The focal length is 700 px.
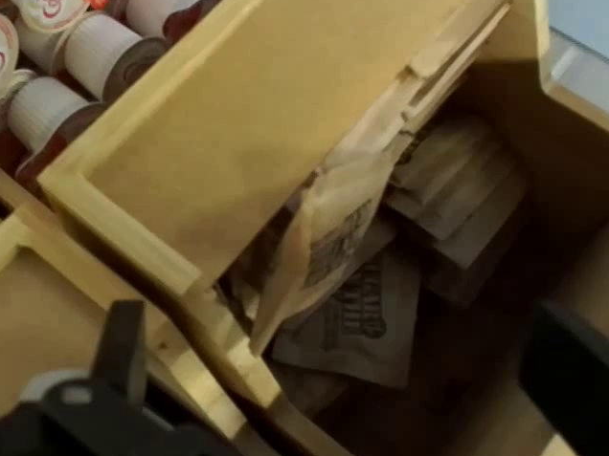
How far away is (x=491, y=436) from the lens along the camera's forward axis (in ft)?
0.69

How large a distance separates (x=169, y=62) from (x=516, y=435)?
0.433ft

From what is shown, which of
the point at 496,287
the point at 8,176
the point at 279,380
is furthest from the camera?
the point at 496,287

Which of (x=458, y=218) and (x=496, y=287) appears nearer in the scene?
(x=458, y=218)

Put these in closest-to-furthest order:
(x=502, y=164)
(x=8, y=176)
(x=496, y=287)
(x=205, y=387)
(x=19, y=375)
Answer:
(x=19, y=375), (x=205, y=387), (x=8, y=176), (x=502, y=164), (x=496, y=287)

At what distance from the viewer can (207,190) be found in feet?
0.57

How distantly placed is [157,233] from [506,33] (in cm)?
15.0

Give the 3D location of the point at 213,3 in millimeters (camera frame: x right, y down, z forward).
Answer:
(-35, -84, 264)

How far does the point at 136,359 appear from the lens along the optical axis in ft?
0.44

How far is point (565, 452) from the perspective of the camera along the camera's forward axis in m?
0.15

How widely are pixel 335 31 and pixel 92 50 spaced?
10.0cm

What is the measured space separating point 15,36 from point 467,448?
0.20 m

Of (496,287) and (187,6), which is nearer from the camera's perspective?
(187,6)

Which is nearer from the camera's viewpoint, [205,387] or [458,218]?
[205,387]

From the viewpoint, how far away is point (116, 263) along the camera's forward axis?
0.17 meters

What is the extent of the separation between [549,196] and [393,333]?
88mm

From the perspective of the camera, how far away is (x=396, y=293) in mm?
271

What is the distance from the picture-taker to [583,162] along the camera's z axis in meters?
0.28

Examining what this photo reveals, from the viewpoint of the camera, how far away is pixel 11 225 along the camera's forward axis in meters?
0.17

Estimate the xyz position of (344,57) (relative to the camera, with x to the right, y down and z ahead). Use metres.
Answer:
(0.010, -0.046, 0.195)

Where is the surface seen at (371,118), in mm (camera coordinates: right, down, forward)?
(17, -29, 191)

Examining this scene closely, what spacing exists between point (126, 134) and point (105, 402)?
89 millimetres

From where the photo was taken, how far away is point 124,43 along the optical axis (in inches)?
9.77
